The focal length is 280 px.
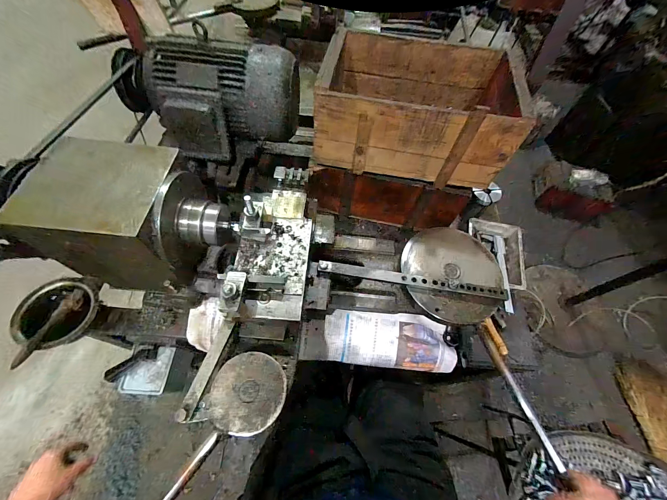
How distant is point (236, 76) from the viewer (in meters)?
0.567

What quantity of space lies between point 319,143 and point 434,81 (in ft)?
1.014

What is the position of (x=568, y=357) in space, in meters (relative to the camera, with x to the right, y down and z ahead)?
(1.123, 0.515, 1.348)

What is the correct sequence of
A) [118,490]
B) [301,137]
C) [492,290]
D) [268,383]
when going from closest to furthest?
[268,383] → [492,290] → [301,137] → [118,490]

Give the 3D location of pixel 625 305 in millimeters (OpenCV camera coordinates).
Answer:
(1503, 285, 1451)

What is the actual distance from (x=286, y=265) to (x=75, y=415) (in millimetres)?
1304

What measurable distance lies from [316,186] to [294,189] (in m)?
0.106

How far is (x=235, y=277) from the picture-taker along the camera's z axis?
391mm

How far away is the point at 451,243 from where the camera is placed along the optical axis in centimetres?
55.3

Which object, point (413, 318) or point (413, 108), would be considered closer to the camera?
point (413, 108)

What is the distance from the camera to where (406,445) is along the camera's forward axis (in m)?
0.499

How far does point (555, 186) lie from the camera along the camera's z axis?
173.5 centimetres

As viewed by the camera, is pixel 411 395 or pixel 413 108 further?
pixel 411 395

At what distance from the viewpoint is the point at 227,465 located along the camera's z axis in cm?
105.7

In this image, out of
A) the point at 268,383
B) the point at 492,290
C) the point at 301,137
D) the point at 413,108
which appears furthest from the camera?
the point at 301,137

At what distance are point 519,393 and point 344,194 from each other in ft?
1.603

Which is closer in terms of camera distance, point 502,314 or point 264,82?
point 264,82

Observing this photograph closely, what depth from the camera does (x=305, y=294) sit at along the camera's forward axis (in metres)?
0.479

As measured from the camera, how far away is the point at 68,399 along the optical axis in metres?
1.115

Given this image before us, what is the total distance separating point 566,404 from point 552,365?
0.167 meters

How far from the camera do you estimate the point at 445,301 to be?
1.613ft

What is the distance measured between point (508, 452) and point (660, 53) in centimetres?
194.9

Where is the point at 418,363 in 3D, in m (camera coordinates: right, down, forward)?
(0.173, 0.230, 0.572)
